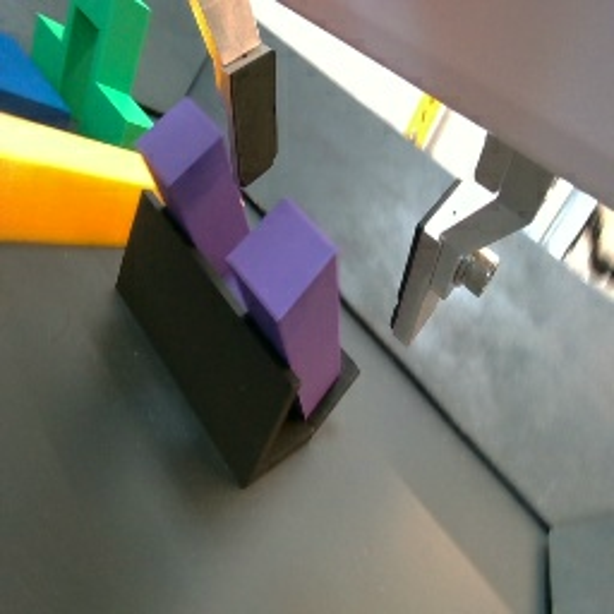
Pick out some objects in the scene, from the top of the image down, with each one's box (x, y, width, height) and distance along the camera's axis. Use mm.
green block: [34, 0, 117, 146], 294 mm
blue block: [0, 34, 70, 96], 248 mm
yellow block: [405, 94, 36, 55], 519 mm
purple block: [137, 98, 112, 178], 162 mm
yellow block: [0, 113, 156, 134], 199 mm
black block holder: [118, 192, 239, 295], 175 mm
purple block: [228, 201, 113, 216], 137 mm

